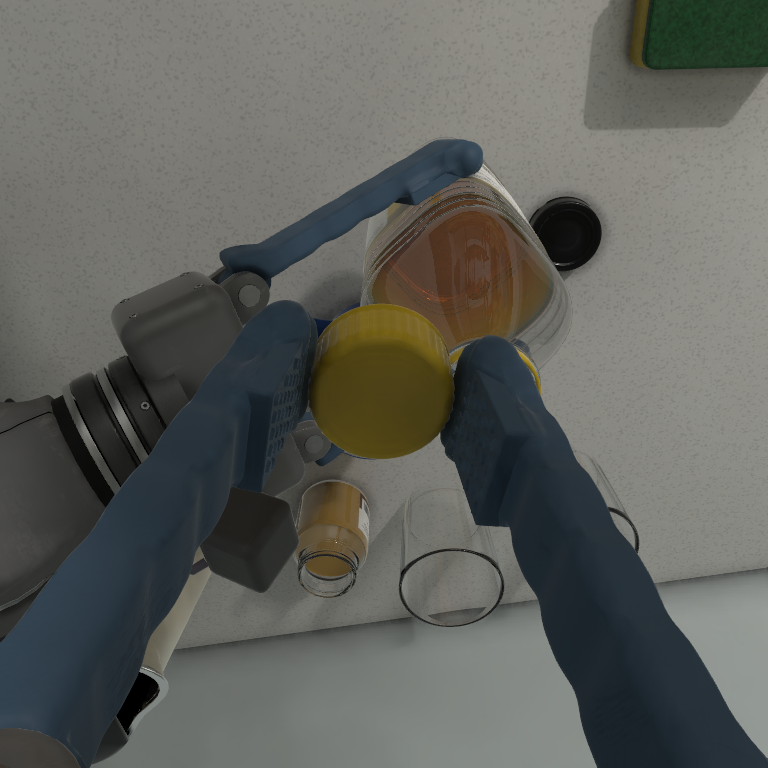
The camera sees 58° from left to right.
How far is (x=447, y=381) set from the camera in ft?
0.538

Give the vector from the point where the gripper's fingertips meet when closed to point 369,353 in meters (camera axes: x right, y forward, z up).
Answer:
(-0.003, -0.016, 0.006)

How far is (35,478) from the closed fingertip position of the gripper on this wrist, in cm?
15.1

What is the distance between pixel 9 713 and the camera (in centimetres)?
7.2

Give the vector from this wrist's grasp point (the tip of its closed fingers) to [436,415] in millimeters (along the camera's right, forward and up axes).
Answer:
(14, -8, -9)

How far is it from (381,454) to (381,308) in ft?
0.120

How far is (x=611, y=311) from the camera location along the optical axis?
51.0 centimetres

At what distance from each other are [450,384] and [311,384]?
0.109ft

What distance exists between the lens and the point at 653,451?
56.9 cm

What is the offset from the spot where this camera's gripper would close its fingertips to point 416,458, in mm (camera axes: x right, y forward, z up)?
(28, 397, -63)

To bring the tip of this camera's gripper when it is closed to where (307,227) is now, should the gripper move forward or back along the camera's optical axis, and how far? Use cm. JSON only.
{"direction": "forward", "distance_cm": 11.4}

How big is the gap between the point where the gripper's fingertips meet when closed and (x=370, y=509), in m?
0.437

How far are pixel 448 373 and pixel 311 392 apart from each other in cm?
3.3

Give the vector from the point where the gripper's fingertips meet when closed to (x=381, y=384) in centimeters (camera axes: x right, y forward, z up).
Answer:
(0.0, -1.2, -0.2)

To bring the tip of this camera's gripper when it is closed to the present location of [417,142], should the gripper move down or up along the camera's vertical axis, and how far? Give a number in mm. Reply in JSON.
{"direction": "up", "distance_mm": 158}

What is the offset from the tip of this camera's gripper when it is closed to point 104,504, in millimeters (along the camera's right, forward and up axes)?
(-108, 92, -49)

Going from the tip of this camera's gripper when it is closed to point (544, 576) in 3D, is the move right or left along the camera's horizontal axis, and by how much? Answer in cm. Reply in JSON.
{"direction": "right", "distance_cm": 3.0}

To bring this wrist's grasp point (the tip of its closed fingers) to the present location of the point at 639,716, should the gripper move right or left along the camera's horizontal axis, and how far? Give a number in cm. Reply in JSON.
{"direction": "right", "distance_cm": 3.5}

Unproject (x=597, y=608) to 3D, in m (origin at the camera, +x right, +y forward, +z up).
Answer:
(0.033, 0.107, -0.035)

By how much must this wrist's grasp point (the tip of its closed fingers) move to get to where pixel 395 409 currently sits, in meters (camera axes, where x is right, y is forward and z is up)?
(0.003, -0.009, -0.008)
